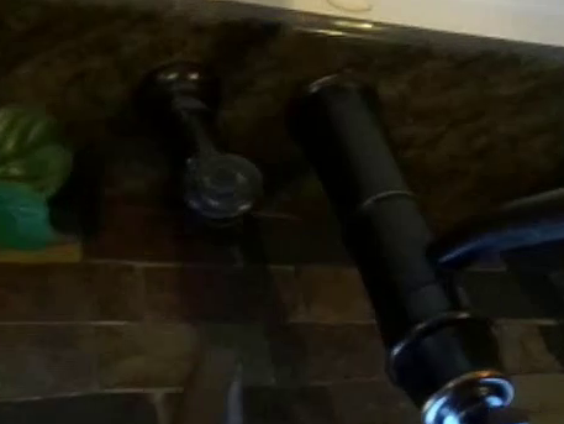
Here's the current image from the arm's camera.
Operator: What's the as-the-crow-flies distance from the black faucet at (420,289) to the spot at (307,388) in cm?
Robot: about 11.4 cm
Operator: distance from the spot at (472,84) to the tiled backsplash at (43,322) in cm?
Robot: about 30.6 cm
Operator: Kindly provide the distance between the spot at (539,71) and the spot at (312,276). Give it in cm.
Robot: about 20.1 cm
